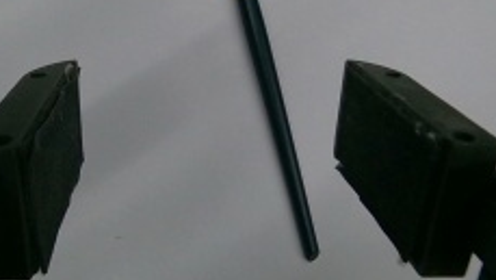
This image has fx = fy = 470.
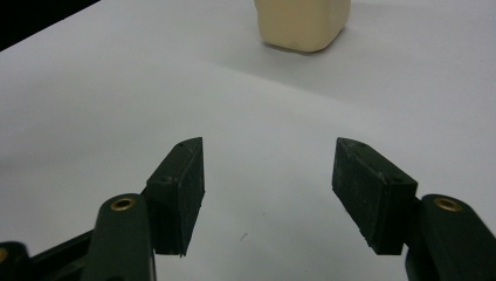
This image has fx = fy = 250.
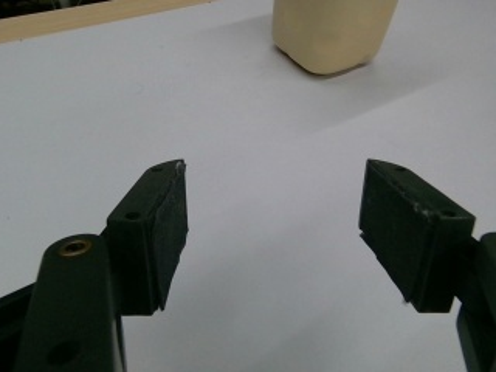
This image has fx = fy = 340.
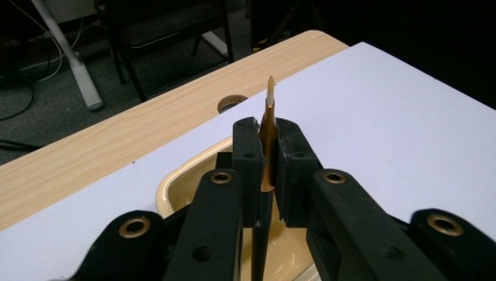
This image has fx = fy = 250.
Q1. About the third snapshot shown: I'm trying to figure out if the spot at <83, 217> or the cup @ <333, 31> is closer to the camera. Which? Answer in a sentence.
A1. Looking at the spot at <83, 217> and the cup @ <333, 31>, the camera sits closer to the spot at <83, 217>.

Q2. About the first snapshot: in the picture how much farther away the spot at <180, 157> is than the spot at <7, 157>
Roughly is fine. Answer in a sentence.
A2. The spot at <180, 157> is farther from the camera than the spot at <7, 157> by 105mm.

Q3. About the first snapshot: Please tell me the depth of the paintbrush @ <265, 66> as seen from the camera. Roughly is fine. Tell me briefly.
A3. The paintbrush @ <265, 66> sits 180mm from the camera.

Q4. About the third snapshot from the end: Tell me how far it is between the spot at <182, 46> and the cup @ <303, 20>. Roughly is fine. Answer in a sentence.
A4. The estimated distance from the cup @ <303, 20> to the spot at <182, 46> is 166mm.

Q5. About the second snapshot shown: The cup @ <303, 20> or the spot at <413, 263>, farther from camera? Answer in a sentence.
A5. Of the cup @ <303, 20> and the spot at <413, 263>, the one with the larger depth is the cup @ <303, 20>.

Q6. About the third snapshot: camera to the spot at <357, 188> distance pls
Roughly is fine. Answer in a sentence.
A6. The z-distance from the camera to the spot at <357, 188> is 215mm.

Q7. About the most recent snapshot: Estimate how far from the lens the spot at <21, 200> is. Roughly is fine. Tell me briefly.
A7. From the lens, the spot at <21, 200> is about 262mm away.

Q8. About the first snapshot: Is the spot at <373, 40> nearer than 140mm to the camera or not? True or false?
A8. False

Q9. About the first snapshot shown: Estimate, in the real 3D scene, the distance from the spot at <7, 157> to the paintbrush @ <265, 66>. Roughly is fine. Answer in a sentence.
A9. The spot at <7, 157> and the paintbrush @ <265, 66> sit about 124mm from each other.

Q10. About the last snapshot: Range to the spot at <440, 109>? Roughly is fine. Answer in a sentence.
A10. The camera sees the spot at <440, 109> at a depth of 318mm.

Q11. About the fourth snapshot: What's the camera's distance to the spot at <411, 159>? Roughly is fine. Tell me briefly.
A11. The spot at <411, 159> appears at a camera distance of 274mm.

